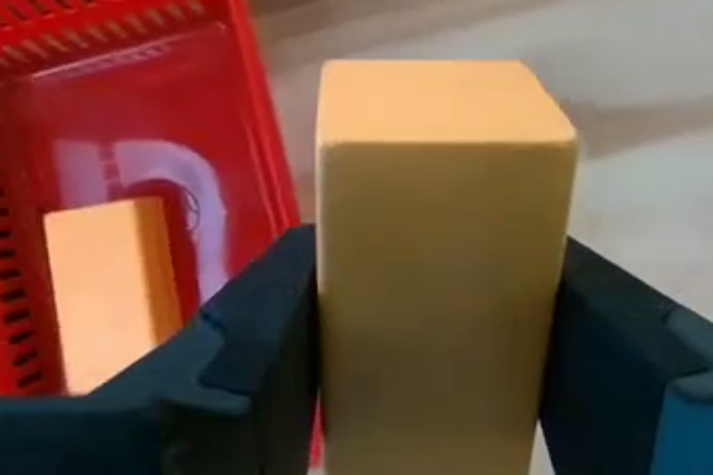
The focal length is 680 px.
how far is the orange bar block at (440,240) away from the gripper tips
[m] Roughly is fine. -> Approx. 0.03 meters
